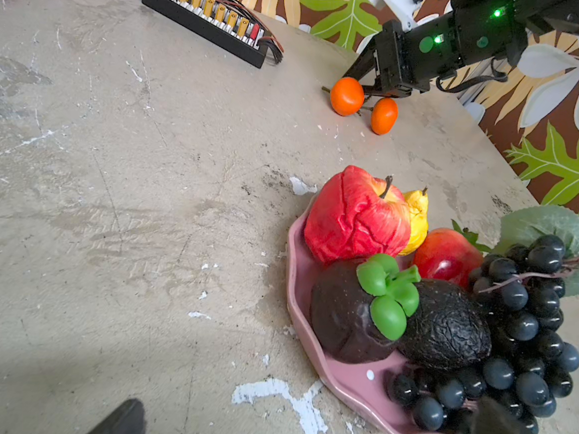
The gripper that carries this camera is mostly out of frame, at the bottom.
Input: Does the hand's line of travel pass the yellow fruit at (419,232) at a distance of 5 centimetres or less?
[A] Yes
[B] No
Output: [B]
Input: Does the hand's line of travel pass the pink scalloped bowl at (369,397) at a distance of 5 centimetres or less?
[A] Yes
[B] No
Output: [B]
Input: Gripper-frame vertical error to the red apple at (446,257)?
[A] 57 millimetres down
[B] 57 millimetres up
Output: [A]
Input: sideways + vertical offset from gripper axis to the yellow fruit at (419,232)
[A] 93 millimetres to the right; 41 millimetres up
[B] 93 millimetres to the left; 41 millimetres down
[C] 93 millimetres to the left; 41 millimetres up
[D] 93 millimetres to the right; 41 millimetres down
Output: [D]
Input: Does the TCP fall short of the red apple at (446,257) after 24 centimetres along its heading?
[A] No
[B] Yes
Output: [A]
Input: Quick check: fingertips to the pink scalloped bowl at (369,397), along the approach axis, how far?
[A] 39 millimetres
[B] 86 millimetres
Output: [B]
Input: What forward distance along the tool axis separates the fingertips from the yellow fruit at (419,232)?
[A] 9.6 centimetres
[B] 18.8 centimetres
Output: [B]
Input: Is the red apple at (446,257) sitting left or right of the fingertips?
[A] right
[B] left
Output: [A]
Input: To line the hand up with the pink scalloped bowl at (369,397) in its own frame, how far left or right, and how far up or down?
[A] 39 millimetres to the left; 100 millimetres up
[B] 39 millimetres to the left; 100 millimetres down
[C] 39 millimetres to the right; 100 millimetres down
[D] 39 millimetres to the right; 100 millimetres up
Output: [C]
